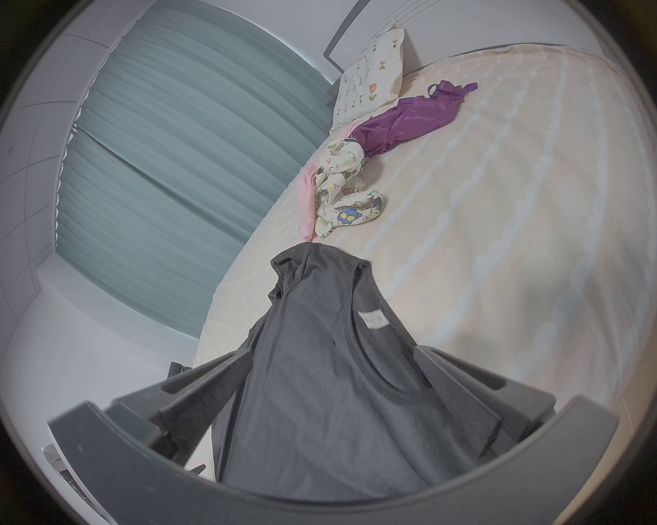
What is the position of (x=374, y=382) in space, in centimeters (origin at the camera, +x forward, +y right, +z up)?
(15.1, 4.6, -11.8)

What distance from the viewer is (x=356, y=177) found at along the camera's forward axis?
344 millimetres

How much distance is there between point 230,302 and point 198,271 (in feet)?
4.203

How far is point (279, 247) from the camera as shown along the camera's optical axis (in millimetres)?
577

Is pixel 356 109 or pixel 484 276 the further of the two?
pixel 356 109

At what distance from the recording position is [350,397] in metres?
0.160

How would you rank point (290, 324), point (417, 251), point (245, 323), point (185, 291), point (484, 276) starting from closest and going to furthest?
1. point (484, 276)
2. point (417, 251)
3. point (290, 324)
4. point (245, 323)
5. point (185, 291)

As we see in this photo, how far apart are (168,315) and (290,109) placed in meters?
2.696

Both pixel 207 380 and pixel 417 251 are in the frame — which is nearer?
pixel 207 380

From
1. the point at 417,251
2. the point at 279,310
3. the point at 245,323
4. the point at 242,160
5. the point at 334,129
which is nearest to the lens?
the point at 417,251

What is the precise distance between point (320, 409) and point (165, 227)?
6.505 feet

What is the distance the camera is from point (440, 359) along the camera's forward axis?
0.070 metres

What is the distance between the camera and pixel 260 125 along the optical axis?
1.164 meters

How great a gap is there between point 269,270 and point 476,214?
523 mm

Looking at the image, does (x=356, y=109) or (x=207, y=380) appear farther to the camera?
(x=356, y=109)

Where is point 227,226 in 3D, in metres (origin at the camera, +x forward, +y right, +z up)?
(1.508, -0.943, 0.342)

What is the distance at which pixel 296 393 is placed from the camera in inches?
8.35

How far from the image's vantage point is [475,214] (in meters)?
0.155

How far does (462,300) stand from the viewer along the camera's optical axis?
13.3 centimetres

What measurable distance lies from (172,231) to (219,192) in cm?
61.9

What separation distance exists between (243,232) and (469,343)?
1.778 meters

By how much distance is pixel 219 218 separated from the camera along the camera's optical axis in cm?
144.8

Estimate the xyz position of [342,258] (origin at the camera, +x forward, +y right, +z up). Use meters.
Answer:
(0.268, 0.022, 0.007)
